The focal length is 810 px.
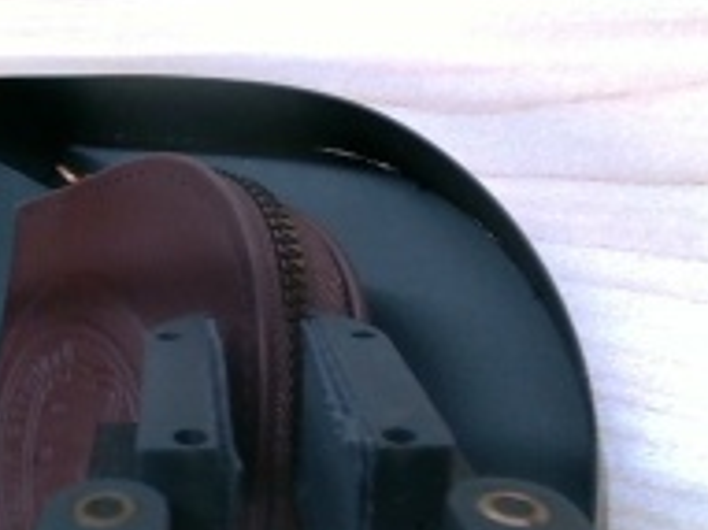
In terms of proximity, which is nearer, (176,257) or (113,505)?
(113,505)

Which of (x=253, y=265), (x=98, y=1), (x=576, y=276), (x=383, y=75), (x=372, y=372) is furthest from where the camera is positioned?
(x=98, y=1)

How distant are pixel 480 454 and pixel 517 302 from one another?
0.03 meters

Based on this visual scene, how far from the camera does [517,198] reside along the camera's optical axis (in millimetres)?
167

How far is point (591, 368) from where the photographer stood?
153 millimetres

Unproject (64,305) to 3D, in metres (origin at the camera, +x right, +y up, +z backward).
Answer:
(-0.055, -0.008, -0.147)

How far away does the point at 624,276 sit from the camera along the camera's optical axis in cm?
15.6

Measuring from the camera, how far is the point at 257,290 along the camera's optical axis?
0.395 ft

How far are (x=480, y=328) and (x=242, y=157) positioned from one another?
0.217 feet

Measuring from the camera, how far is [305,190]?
17.7 centimetres

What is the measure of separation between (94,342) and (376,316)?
5.6cm

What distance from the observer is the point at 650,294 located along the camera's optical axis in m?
0.15

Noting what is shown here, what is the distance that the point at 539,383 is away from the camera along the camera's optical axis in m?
0.15

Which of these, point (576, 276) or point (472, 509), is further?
point (576, 276)

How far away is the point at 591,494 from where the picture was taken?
0.14 meters

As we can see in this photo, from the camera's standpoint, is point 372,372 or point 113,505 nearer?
point 113,505

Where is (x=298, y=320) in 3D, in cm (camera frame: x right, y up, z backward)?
(-0.8, -0.8, -11.8)

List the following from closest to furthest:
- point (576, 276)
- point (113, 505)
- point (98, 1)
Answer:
point (113, 505) < point (576, 276) < point (98, 1)

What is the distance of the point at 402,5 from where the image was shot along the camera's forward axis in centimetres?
18.9

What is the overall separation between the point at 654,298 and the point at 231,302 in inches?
2.99

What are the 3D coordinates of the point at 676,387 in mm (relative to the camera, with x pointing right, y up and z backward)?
(53, -21, -148)

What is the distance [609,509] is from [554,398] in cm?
2.0

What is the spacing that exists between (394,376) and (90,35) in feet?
0.55
